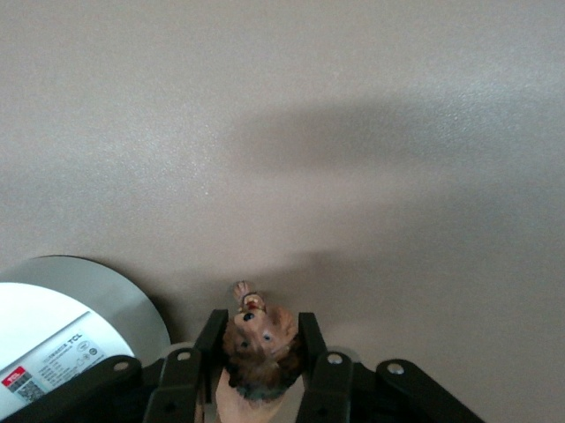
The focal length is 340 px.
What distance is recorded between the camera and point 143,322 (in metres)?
0.174

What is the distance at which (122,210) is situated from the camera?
0.588 feet

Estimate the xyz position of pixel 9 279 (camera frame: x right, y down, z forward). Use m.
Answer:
(-0.124, 0.029, 0.153)

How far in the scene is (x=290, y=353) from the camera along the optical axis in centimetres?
13.0

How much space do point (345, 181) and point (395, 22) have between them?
7.9 centimetres

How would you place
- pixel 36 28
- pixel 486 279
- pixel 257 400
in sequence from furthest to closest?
pixel 486 279 → pixel 36 28 → pixel 257 400

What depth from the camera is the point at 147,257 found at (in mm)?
184

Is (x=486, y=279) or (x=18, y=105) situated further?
(x=486, y=279)

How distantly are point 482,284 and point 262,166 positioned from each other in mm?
138

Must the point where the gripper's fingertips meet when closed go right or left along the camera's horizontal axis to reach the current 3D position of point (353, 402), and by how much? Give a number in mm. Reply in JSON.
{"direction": "right", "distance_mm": 32}

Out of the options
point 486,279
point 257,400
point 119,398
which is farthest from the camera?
point 486,279

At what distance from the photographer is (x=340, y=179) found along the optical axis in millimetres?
177

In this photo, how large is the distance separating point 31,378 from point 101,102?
5.63 inches

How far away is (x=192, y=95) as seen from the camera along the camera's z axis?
0.552 feet

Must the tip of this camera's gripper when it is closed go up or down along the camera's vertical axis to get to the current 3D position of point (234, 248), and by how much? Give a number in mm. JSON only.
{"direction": "up", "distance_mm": 45}

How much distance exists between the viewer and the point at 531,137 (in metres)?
0.173

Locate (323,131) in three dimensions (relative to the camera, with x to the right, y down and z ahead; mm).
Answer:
(19, -42, 172)

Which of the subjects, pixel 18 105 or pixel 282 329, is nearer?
pixel 282 329

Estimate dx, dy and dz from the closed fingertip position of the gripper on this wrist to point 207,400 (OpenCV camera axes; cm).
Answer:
(-1.8, 0.6, -3.9)

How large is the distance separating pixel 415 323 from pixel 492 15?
0.163 m

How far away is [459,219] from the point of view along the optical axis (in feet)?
0.597

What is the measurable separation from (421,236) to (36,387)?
0.214 metres

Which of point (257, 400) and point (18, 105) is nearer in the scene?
point (257, 400)

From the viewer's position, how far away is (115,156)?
0.174 m

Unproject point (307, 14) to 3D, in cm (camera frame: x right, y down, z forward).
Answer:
(1.1, -9.6, 16.1)

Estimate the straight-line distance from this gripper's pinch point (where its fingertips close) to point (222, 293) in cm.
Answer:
4.0

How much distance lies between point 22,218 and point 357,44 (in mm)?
194
